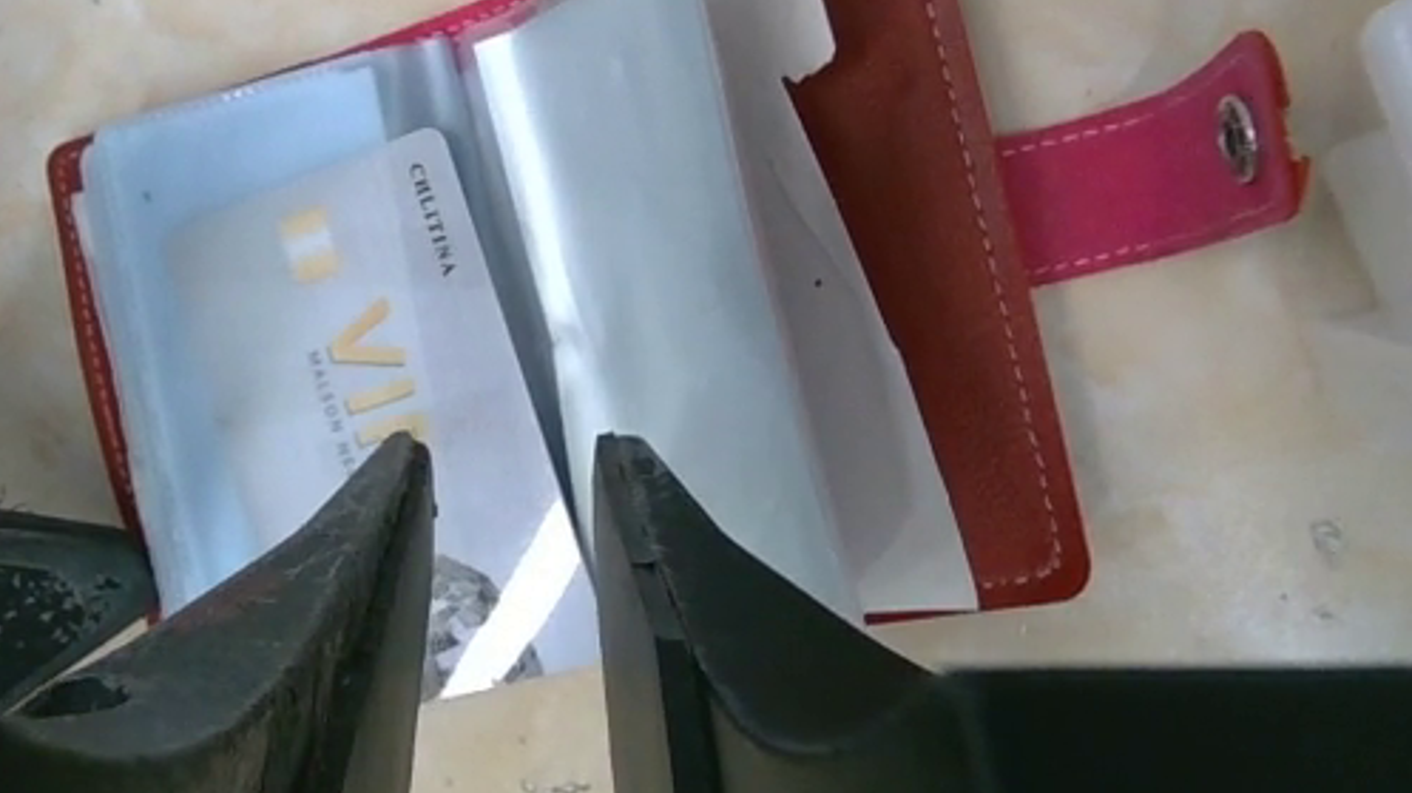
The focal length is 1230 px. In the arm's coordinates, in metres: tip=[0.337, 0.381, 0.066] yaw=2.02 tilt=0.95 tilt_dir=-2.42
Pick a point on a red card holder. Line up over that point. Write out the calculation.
Red card holder: at (921, 166)
Going straight down, the gripper lands at: (626, 427)
Error right in the image: about 0.045 m
Error up in the image: about 0.037 m
Image right, in the arm's axes = (cos(yaw), sin(yaw)) = (cos(2.02), sin(2.02)) = (-0.434, 0.901)
Image up, in the arm's axes = (-sin(yaw), cos(yaw)) = (-0.901, -0.434)
Move = error right * image right + error up * image up = 0.045 * (-0.434, 0.901) + 0.037 * (-0.901, -0.434) = (-0.053, 0.024) m
Goal = tip + move = (0.337, 0.381) + (-0.053, 0.024) = (0.284, 0.405) m
Distance to move = sqrt((-0.053)^2 + 0.024^2) = 0.058 m
Lined up to begin with (within 0.02 m)? 0.058 >= 0.02, so no
